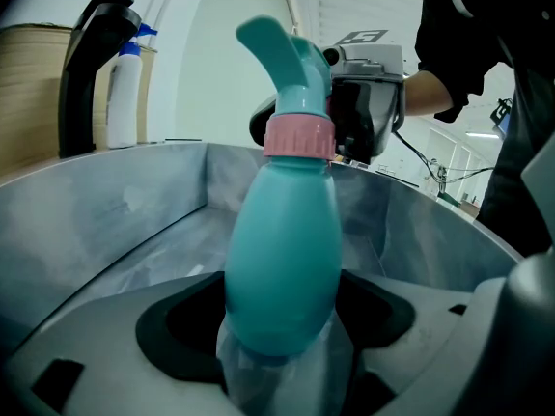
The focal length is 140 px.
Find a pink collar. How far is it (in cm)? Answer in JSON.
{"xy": [299, 136], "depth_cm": 5.8}
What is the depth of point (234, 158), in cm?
25.6
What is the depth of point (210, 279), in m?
0.064
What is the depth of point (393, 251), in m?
0.172
